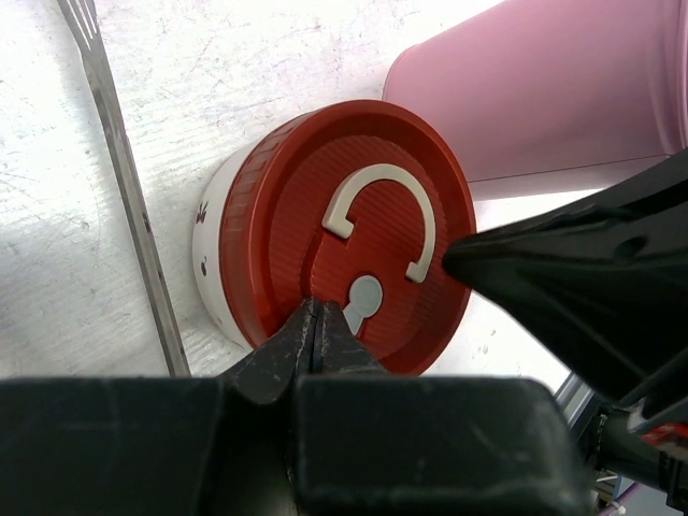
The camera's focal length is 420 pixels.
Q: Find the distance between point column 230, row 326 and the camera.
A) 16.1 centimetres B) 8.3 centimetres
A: A) 16.1 centimetres
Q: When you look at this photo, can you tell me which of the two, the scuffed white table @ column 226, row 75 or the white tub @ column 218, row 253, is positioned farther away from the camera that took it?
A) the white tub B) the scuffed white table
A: B) the scuffed white table
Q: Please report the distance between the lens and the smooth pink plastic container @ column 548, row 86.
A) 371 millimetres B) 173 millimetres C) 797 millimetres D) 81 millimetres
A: B) 173 millimetres
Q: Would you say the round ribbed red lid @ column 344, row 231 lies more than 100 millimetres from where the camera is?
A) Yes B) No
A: A) Yes
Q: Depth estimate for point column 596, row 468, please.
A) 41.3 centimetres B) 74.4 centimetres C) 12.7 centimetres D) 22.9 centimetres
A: A) 41.3 centimetres
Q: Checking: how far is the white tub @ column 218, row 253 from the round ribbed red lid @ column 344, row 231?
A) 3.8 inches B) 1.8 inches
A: B) 1.8 inches
